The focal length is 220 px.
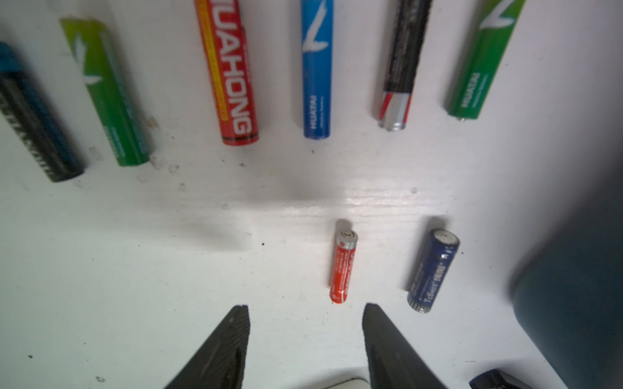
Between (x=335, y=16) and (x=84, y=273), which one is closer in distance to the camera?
(x=335, y=16)

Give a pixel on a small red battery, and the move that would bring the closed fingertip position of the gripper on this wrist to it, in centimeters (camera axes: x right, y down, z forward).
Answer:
(344, 266), offset (1.8, -1.5, 1.6)

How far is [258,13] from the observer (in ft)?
0.230

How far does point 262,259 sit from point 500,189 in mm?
123

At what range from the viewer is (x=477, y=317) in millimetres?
154

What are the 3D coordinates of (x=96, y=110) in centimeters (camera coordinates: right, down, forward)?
(-7.1, -2.5, 7.2)

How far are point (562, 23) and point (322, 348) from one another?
0.655 feet

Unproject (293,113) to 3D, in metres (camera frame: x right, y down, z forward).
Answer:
(-0.006, -0.028, 0.084)

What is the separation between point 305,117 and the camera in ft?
0.256

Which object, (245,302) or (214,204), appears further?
(245,302)

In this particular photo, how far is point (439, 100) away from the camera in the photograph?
8.5cm

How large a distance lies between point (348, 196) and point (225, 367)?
0.076 metres

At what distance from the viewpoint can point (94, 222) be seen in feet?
0.330

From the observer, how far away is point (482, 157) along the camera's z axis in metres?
0.097

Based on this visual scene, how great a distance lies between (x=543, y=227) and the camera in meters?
0.118

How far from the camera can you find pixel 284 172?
9.5 centimetres

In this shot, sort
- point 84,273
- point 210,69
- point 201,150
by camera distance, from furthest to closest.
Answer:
point 84,273, point 201,150, point 210,69

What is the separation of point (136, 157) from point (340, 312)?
0.441 feet
